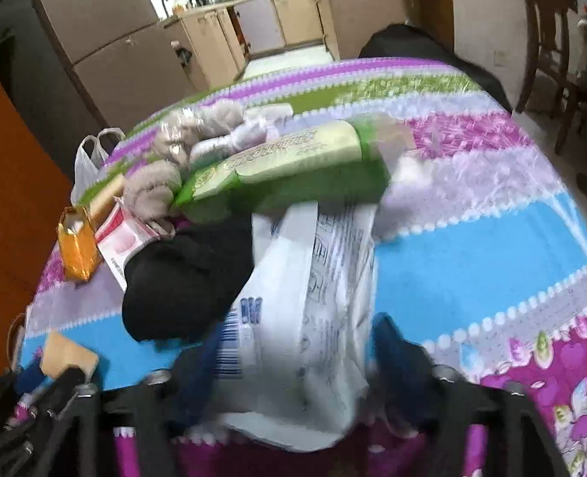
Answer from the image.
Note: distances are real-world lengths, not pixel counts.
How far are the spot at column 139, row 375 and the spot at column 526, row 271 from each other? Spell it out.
two hundred forty-nine millimetres
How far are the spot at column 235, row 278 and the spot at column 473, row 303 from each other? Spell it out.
one hundred twenty-five millimetres
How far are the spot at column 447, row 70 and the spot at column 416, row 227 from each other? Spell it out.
three hundred thirty-seven millimetres
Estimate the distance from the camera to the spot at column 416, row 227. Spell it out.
one hundred forty-nine millimetres
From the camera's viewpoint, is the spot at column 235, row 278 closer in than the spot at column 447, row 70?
yes
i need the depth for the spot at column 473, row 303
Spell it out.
one hundred thirteen millimetres
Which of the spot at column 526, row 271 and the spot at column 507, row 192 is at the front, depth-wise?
the spot at column 526, row 271
